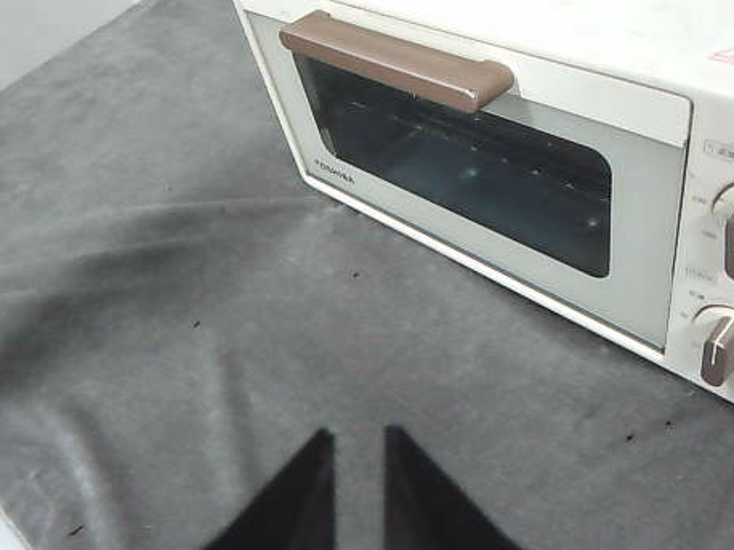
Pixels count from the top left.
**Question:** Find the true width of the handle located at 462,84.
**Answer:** 2.4 centimeters

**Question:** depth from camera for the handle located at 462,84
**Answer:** 32.5 centimeters

